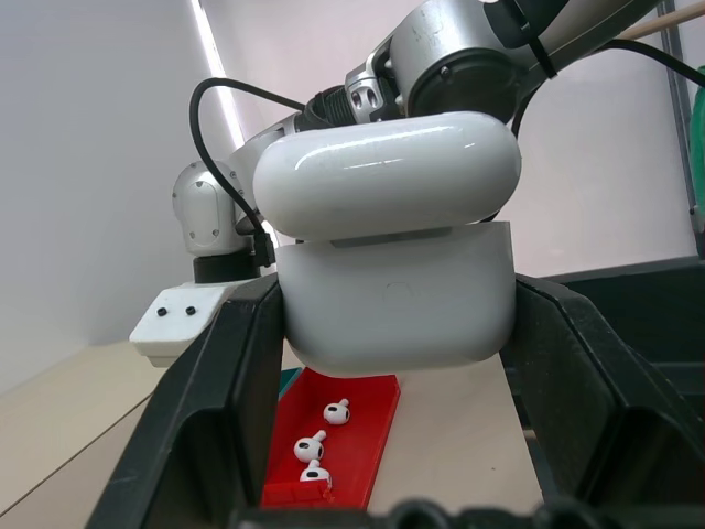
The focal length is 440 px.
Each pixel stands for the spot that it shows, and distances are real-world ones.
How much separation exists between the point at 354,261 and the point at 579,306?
4.2cm

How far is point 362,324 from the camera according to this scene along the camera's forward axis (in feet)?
0.290

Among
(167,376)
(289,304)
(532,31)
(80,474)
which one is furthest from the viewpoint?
(80,474)

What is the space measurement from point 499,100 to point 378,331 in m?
0.210

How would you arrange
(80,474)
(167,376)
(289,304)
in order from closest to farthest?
(167,376)
(289,304)
(80,474)

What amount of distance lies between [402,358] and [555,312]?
0.101 feet

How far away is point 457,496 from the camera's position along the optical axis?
0.212 m

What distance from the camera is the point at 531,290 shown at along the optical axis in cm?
8.5

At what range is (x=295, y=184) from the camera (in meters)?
0.078

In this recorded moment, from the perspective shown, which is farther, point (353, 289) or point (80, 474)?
point (80, 474)

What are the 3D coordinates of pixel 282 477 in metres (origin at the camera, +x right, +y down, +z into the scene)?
(-0.044, 0.133, 0.270)

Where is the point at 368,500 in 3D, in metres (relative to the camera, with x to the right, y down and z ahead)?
(0.008, 0.126, 0.231)

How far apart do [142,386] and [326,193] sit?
543 millimetres

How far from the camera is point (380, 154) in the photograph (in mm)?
76

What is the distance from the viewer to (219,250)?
0.290 metres

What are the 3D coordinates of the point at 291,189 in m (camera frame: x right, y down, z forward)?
(-0.011, -0.014, 0.078)

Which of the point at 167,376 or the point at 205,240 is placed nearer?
the point at 167,376

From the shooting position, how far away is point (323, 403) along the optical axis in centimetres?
35.1

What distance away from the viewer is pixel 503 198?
8.0 centimetres

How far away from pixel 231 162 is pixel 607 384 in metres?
0.283

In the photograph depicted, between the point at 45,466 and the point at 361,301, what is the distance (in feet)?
1.464

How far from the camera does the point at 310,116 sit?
0.913ft
